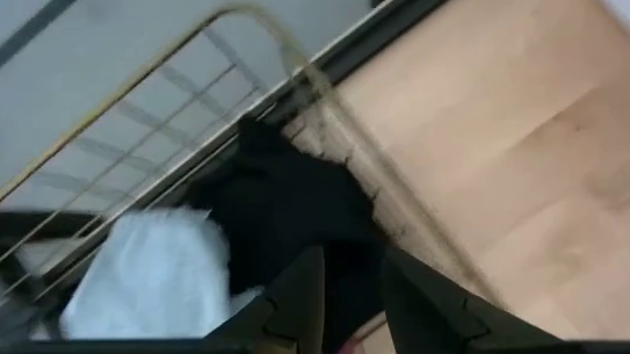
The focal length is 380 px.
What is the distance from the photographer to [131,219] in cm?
21.3

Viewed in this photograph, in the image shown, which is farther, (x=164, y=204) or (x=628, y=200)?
(x=164, y=204)

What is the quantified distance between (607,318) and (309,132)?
23.7 cm

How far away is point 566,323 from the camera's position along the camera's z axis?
24.3 centimetres

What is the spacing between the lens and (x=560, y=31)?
0.849 feet

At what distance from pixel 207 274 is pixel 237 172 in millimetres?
69

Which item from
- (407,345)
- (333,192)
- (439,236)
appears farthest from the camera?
(439,236)

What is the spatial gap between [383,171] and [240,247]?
4.70 inches

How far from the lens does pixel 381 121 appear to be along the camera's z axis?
277 millimetres

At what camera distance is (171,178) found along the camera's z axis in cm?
30.2

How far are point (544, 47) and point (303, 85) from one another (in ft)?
0.558

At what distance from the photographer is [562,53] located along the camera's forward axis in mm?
258

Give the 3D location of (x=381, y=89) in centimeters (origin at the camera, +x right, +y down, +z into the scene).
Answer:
(4.8, -6.4, 27.9)

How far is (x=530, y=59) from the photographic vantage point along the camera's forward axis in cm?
26.1

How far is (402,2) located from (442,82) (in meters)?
0.063

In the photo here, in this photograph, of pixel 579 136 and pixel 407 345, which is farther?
pixel 579 136

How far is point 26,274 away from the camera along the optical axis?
28.2cm

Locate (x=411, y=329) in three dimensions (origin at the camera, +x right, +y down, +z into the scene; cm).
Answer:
(2.1, 3.3, 7.9)

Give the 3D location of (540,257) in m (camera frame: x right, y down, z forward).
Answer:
(0.151, 0.054, 0.250)

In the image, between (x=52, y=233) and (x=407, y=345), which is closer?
(x=407, y=345)

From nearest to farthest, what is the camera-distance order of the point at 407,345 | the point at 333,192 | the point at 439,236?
the point at 407,345
the point at 333,192
the point at 439,236

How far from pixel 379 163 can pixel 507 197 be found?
90 millimetres

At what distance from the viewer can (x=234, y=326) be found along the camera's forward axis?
61 millimetres
